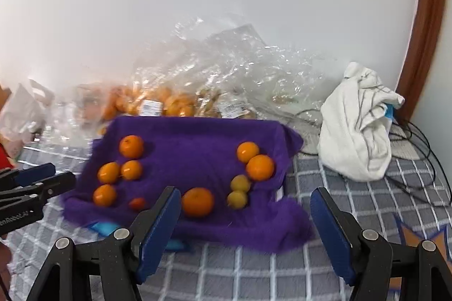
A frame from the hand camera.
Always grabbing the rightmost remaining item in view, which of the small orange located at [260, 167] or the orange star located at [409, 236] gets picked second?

The small orange.

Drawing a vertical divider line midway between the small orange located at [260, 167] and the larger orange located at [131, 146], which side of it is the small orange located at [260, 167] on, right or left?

Right.

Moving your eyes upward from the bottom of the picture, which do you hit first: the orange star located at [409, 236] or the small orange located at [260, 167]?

The orange star.

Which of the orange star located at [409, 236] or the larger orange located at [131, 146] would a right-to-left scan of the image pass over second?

The larger orange.

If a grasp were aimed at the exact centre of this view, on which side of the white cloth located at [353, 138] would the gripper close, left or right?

Left.

